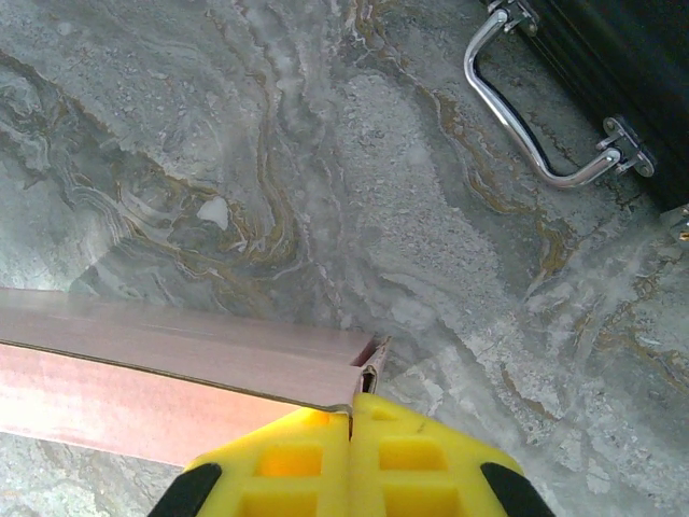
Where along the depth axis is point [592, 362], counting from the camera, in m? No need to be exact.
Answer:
About 0.22 m
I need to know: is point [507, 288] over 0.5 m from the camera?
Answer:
No
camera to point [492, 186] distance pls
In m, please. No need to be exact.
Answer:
About 0.24 m
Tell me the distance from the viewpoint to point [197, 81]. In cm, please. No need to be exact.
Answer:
About 27 cm
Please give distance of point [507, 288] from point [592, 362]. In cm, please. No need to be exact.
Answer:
About 6 cm
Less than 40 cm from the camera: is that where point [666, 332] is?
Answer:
Yes
